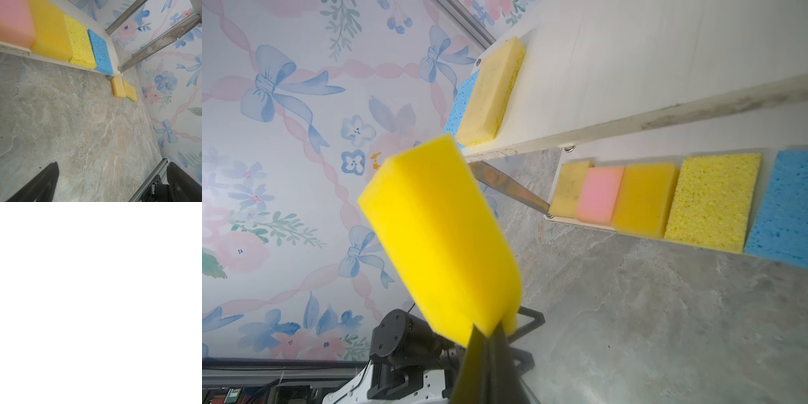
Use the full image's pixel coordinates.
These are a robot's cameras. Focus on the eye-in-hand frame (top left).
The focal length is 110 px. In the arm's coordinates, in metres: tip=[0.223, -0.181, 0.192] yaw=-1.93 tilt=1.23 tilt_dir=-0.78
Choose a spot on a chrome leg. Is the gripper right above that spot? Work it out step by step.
Chrome leg: pixel (154, 47)
Where the gripper would land: (31, 176)
Offset right in the image ~ 0.176 m
Offset up in the image ~ 0.335 m
Image right, in the arm's axes = (cos(yaw), sin(yaw)) = (cos(-1.93), sin(-1.93)) = (-0.352, -0.936)
Image up, in the arm's axes = (-sin(yaw), cos(yaw)) = (0.936, -0.352)
Move = offset right * image right + offset up * image up = 0.176 * (-0.352, -0.936) + 0.335 * (0.936, -0.352) = (0.252, -0.283) m
Goal = tip + move = (0.223, -0.181) + (0.252, -0.283) = (0.475, -0.464) m
Distance to move = sqrt(0.252**2 + (-0.283)**2) = 0.379 m
Lined up (within 0.02 m)? 0.379 >= 0.02, so no
